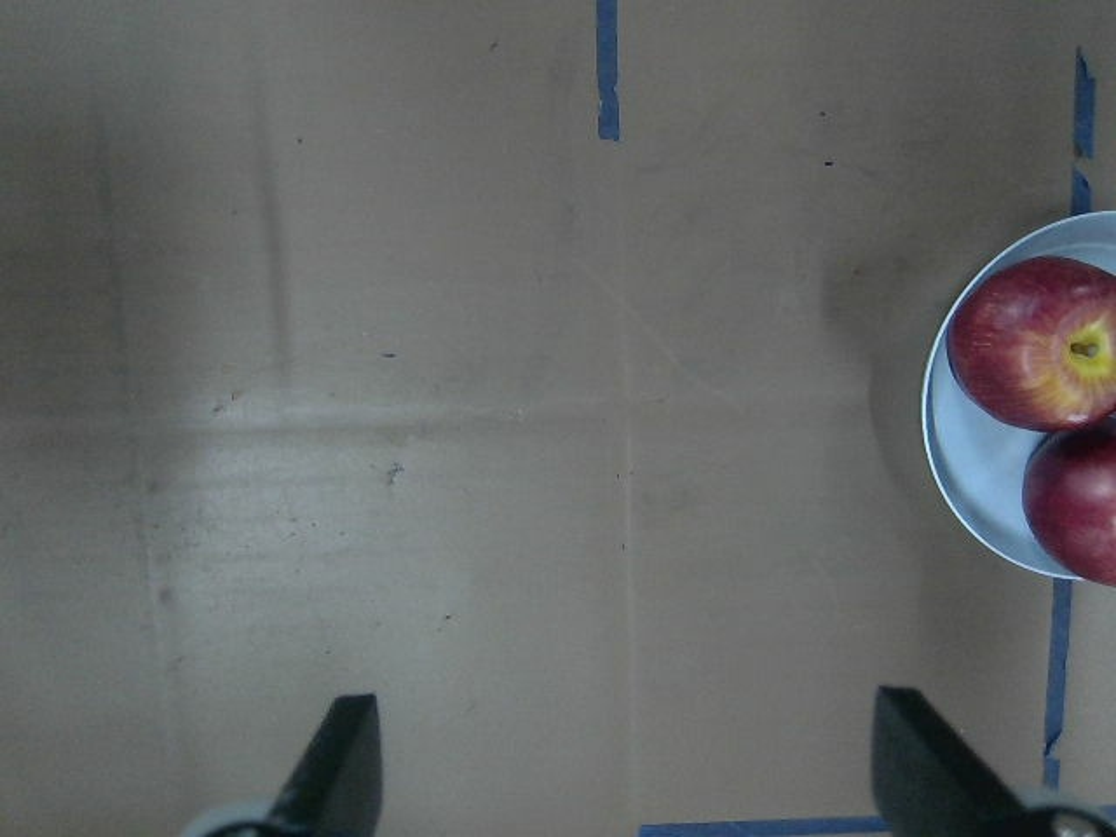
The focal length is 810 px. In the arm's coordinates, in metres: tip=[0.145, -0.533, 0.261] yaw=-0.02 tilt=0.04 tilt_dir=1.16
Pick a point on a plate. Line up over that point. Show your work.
Plate: at (979, 454)
Going straight down, the gripper lands at: (581, 498)
Offset right in the picture ≈ 0.204 m
Offset up in the picture ≈ 0.017 m
Picture right, in the arm's axes = (cos(yaw), sin(yaw)) = (cos(-0.02), sin(-0.02)) = (1.000, -0.020)
Picture up, in the arm's axes = (-sin(yaw), cos(yaw)) = (0.020, 1.000)
Move = offset right × picture right + offset up × picture up = 0.204 × (1.000, -0.020) + 0.017 × (0.020, 1.000) = (0.204, 0.013) m
Target = tip + move = (0.145, -0.533) + (0.204, 0.013) = (0.349, -0.520) m
Length of the move = √(0.204² + 0.013²) = 0.204 m
Already lined up (within 0.02 m)? 0.204 ≥ 0.02, so no
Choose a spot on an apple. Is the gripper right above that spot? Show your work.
Apple: at (1033, 335)
Going straight down, the gripper lands at: (581, 498)
Offset right in the picture ≈ 0.192 m
Offset up in the picture ≈ 0.076 m
Picture right, in the arm's axes = (cos(yaw), sin(yaw)) = (cos(-0.02), sin(-0.02)) = (1.000, -0.020)
Picture up, in the arm's axes = (-sin(yaw), cos(yaw)) = (0.020, 1.000)
Move = offset right × picture right + offset up × picture up = 0.192 × (1.000, -0.020) + 0.076 × (0.020, 1.000) = (0.194, 0.072) m
Target = tip + move = (0.145, -0.533) + (0.194, 0.072) = (0.339, -0.461) m
Length of the move = √(0.194² + 0.072²) = 0.207 m
Lined up (within 0.02 m)? 0.207 ≥ 0.02, so no
